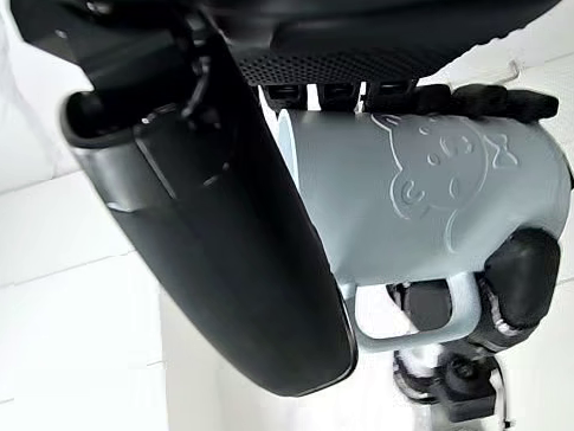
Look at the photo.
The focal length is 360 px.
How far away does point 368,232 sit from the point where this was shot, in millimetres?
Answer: 123 mm
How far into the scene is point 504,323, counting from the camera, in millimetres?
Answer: 149 mm
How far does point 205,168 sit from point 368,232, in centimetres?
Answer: 7.6 cm
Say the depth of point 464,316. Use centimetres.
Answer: 14.7 cm
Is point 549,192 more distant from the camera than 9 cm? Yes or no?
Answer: Yes
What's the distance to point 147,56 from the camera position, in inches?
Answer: 2.2 in
